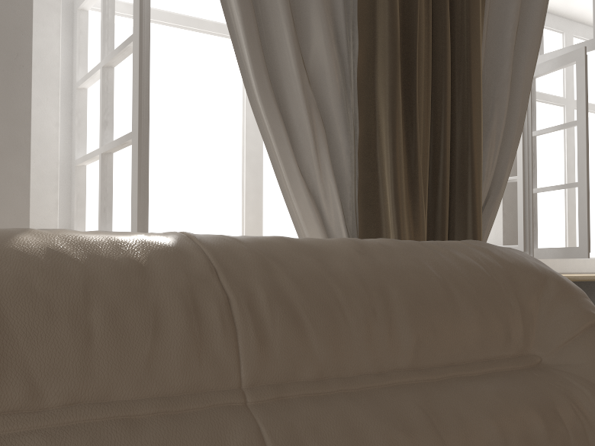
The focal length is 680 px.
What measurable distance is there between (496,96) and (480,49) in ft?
0.75

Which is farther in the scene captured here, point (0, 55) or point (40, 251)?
point (0, 55)

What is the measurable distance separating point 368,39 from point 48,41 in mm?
1075

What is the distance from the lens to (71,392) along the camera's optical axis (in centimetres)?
80

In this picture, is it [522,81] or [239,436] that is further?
[522,81]

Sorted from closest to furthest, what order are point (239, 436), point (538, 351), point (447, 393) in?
point (239, 436) < point (447, 393) < point (538, 351)

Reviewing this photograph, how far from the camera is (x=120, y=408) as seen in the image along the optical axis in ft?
2.69

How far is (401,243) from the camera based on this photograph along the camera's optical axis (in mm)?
1330

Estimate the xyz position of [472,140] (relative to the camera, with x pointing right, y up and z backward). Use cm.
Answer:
(55, 26, -215)

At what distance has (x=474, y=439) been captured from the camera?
1031 millimetres

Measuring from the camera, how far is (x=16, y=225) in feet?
6.05

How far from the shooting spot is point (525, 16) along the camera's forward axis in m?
2.51

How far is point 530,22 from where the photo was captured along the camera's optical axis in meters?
2.50

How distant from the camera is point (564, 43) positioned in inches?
156

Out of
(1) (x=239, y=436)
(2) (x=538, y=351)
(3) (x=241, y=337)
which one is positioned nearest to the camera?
(1) (x=239, y=436)

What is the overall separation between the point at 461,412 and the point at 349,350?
204 mm

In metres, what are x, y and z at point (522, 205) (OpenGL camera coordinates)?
(0.90, 0.07, -2.70)

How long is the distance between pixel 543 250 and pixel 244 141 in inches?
57.7

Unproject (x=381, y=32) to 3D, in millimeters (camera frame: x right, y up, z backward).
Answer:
(246, 556, -1987)

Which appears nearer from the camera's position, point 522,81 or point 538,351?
point 538,351

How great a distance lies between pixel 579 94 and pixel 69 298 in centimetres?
266

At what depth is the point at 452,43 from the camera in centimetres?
221

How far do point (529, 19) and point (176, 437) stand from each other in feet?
7.23
